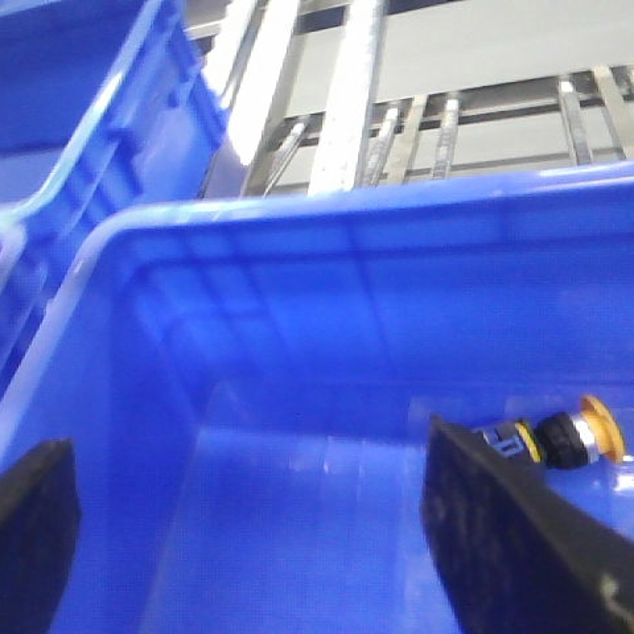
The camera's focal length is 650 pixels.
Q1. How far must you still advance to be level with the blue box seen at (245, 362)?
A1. 30.1cm forward.

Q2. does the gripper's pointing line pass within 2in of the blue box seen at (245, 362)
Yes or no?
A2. No.

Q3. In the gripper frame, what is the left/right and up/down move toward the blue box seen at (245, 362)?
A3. 0.1cm right, 12.2cm down.

